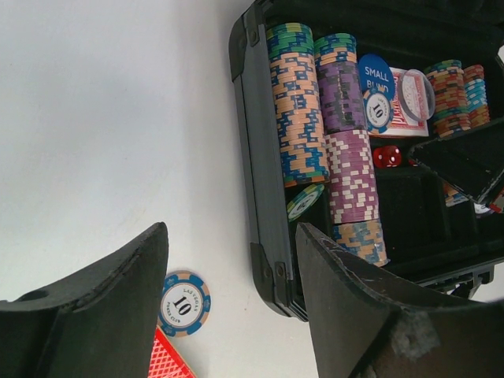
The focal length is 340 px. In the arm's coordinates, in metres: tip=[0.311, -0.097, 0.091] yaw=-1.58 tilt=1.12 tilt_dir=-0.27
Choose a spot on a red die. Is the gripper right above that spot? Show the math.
Red die: pixel (387, 157)
Where the gripper would land: (172, 237)
Gap right in the image ≈ 0.185 m
Gap up in the image ≈ 0.071 m
Image right, in the arm's axes = (cos(yaw), sin(yaw)) = (cos(-1.58), sin(-1.58)) = (-0.009, -1.000)
Image up, in the arm's axes = (-sin(yaw), cos(yaw)) = (1.000, -0.009)
Move = gap right × image right + gap up × image up = 0.185 × (-0.009, -1.000) + 0.071 × (1.000, -0.009) = (0.069, -0.186) m
Target = tip + move = (0.311, -0.097) + (0.069, -0.186) = (0.380, -0.283) m
Length of the move = √(0.069² + (-0.186)²) = 0.198 m
Lined up (within 0.02 m)? 0.198 ≥ 0.02, so no
